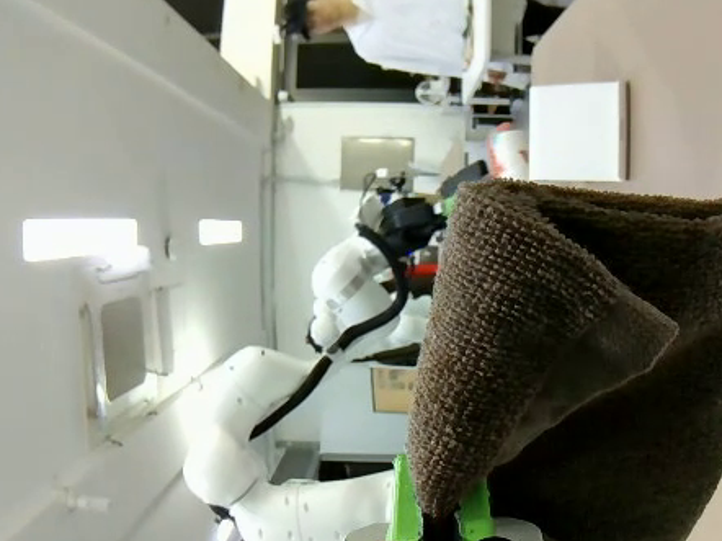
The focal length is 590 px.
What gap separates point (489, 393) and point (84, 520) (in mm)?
2870

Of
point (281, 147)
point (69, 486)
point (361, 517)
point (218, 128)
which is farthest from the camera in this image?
point (281, 147)

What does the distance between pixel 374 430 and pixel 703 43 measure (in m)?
5.483

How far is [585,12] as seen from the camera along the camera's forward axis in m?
0.700

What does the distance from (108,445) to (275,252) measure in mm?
3447

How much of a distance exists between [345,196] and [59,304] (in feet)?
12.737

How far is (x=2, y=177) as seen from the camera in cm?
198.9

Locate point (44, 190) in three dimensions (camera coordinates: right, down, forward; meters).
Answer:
(-1.347, -0.353, 2.289)

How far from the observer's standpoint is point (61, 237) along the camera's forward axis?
2427 millimetres

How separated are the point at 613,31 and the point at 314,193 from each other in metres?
5.456

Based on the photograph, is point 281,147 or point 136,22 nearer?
point 136,22

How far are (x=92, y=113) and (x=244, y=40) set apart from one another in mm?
3054

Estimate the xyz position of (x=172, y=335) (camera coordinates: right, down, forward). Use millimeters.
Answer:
(-1188, 395, 3616)

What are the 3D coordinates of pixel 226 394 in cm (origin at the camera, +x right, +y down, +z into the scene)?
(-22.6, 20.3, 96.5)

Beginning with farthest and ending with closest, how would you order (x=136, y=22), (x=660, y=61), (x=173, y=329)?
(x=173, y=329)
(x=136, y=22)
(x=660, y=61)

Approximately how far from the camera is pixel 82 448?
247.7 cm

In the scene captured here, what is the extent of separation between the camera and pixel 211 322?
4.345 meters

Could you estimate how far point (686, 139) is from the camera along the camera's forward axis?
437mm

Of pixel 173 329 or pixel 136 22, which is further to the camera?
pixel 173 329

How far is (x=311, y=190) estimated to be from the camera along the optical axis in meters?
5.981

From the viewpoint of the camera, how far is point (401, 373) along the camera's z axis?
10.363 feet

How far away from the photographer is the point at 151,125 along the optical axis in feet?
10.904
